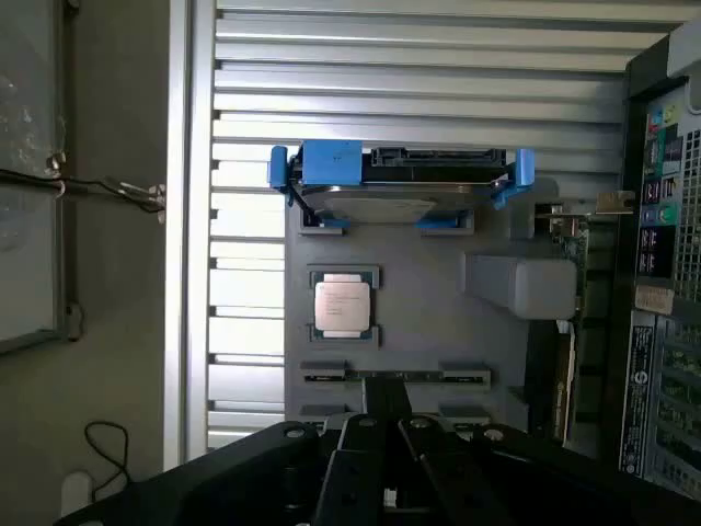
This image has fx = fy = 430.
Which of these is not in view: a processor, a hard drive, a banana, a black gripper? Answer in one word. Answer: Banana
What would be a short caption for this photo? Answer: Computer parts in grey holders
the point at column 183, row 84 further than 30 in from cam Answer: No.
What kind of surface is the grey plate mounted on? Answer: It is on a silver metal surface with long parallel slots.
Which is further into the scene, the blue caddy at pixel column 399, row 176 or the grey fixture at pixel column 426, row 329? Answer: grey fixture
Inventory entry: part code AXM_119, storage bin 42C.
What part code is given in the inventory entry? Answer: The part code is AXM_119.
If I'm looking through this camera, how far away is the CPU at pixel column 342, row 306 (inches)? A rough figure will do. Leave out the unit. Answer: 13
